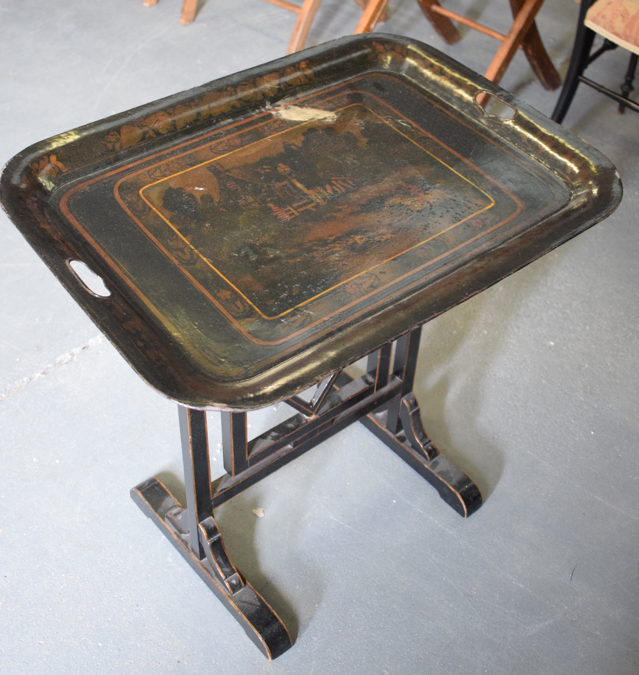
farther from camera: the wooden slat at (467, 22) or the curved table foot at (215, 568)? Answer: wooden slat
Order the black lacquered trestle stand at (280, 449) and the black metal chair leg at (628, 81) by distance to the camera: which is closest? Answer: black lacquered trestle stand
Is the breadth of the curved table foot at (215, 568) smaller than 0.03 m? Return a boolean. Answer: false
will need to grip the black lacquered trestle stand at (280, 449), how wide is it
In metres, please. Round it. Answer: 0.5
